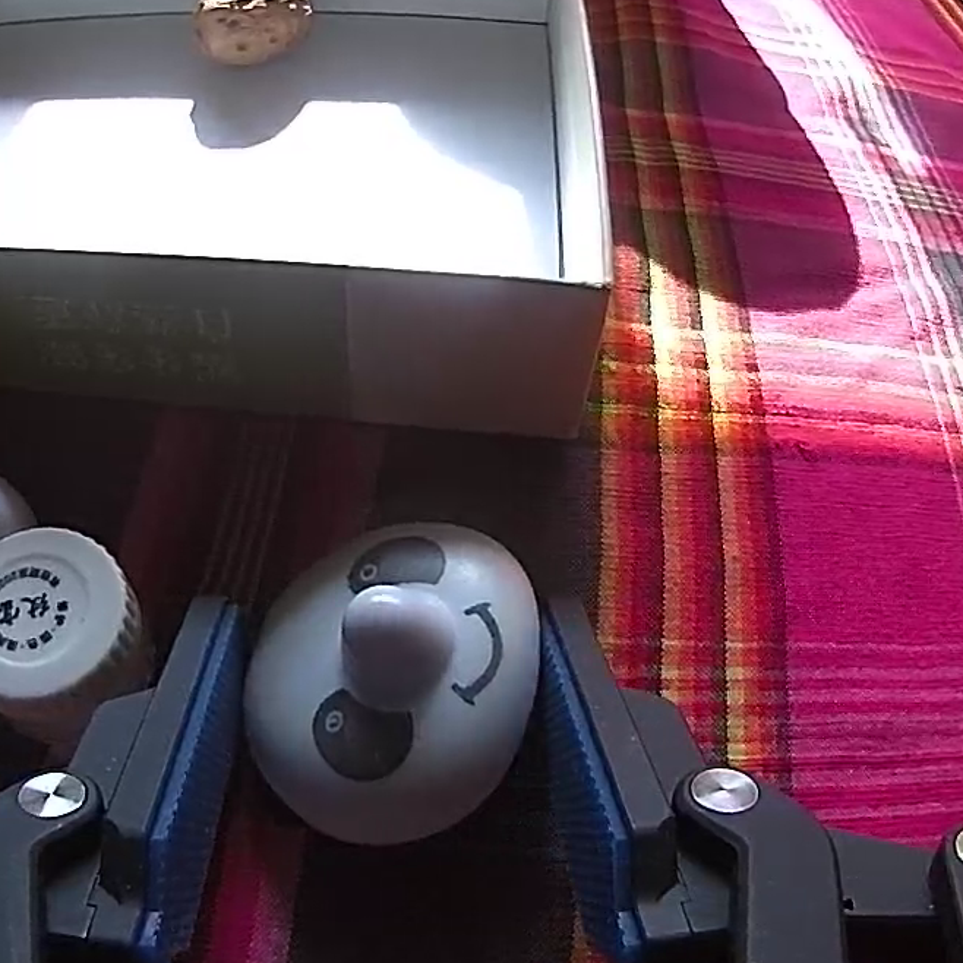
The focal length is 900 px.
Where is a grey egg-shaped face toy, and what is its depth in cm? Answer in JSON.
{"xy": [398, 681], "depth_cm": 10.0}
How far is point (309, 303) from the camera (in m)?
0.128
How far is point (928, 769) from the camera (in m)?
0.109
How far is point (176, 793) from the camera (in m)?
0.080
